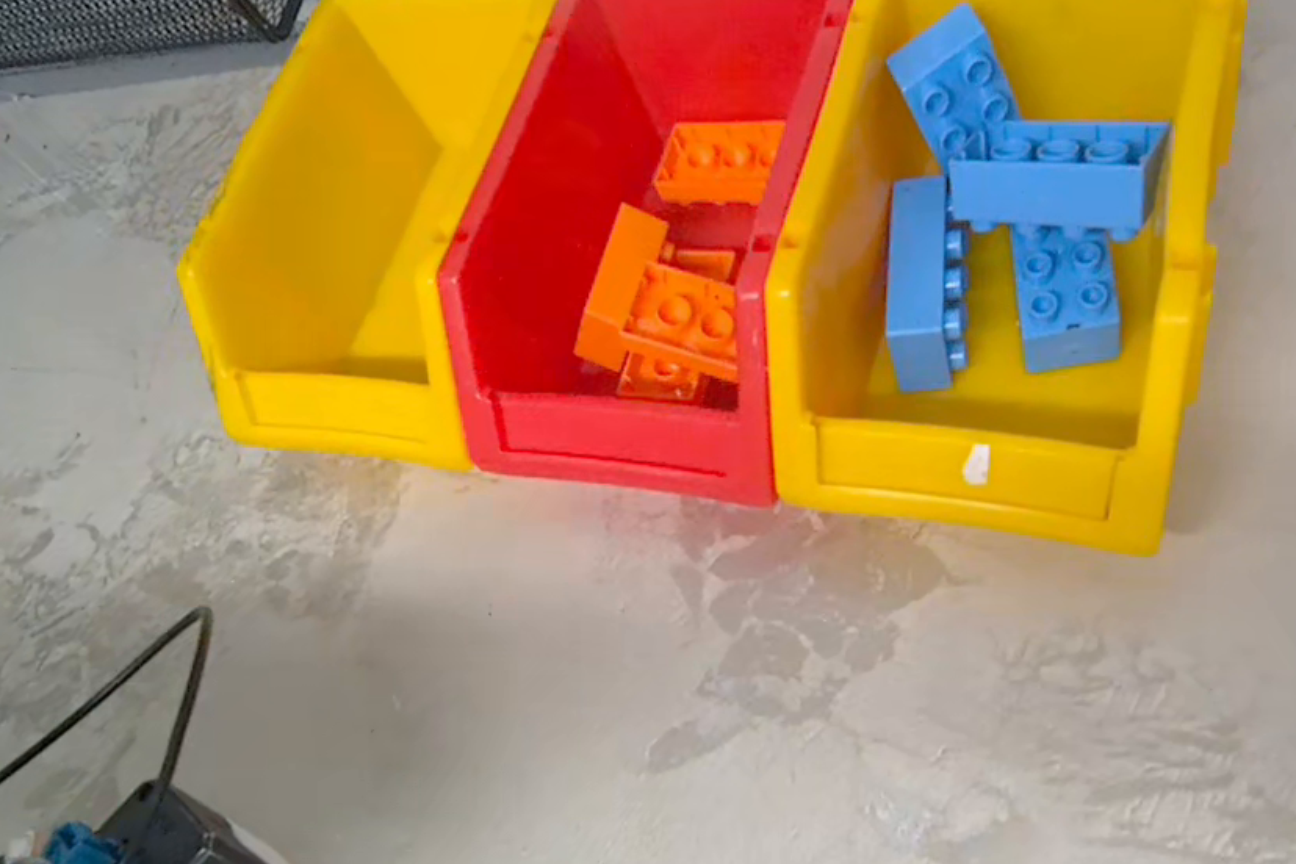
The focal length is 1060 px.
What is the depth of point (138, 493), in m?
0.475
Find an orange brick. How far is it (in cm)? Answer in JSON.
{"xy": [719, 160], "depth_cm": 43.2}
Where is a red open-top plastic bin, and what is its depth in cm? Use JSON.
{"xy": [678, 43], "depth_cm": 41.0}
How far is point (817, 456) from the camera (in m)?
0.330
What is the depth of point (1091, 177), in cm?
32.6
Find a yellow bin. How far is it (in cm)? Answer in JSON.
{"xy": [1116, 10], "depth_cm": 34.7}
